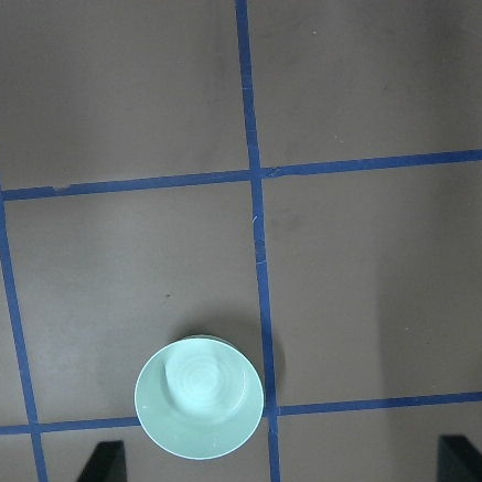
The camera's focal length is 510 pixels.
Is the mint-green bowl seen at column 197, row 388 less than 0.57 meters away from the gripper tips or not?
yes
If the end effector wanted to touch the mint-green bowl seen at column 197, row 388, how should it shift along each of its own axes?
left by 0.057 meters / down by 0.100 meters / forward by 0.340 meters
